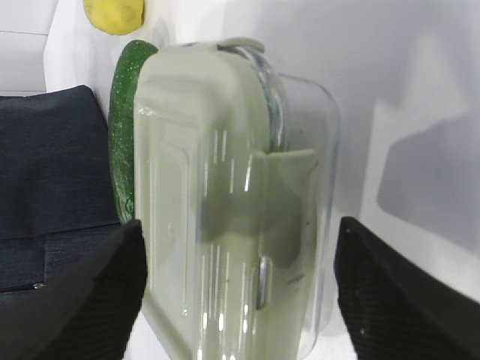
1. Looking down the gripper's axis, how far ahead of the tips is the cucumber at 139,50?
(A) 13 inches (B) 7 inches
(B)
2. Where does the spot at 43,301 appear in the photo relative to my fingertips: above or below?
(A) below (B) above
(A)
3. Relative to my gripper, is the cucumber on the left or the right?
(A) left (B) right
(A)
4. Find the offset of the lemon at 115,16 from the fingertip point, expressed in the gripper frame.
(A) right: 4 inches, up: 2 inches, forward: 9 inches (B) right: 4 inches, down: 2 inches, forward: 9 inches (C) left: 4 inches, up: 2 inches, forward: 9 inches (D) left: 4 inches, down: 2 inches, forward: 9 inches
(C)
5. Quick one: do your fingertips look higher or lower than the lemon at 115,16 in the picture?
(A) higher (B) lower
(B)
